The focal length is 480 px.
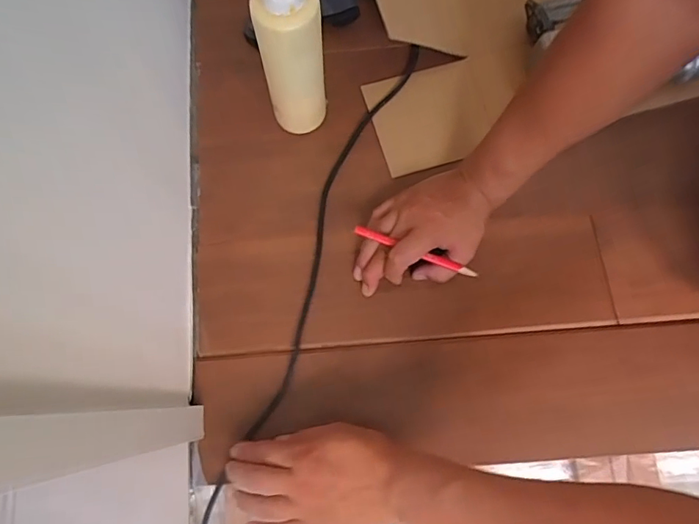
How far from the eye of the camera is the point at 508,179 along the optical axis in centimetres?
47.5

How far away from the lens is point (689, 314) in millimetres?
531

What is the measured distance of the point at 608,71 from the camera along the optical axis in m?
0.367

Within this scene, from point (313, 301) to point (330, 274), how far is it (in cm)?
3.6

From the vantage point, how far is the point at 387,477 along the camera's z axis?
40.3cm

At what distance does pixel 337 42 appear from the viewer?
0.595 m

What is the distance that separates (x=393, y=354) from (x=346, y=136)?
0.261 metres

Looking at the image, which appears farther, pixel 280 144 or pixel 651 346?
pixel 280 144

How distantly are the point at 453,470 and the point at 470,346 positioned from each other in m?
0.159

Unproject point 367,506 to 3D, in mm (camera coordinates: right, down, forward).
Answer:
(14, 206, 405)

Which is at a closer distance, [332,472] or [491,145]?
[332,472]

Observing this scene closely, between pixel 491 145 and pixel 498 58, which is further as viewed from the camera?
pixel 498 58

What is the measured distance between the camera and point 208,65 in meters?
0.610

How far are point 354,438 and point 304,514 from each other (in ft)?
0.253

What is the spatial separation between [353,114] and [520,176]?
216 millimetres

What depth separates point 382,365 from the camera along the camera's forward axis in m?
0.514

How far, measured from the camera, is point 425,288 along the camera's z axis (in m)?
0.532

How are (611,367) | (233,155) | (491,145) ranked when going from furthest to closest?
(233,155) > (611,367) > (491,145)

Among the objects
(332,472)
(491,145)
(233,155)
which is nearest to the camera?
(332,472)

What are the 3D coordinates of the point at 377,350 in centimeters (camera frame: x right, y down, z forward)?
(2.9, 9.5, 51.9)

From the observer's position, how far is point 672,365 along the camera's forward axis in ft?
1.669

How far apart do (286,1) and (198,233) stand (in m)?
0.265

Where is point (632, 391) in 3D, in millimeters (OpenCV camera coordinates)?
(281, 129, 498)
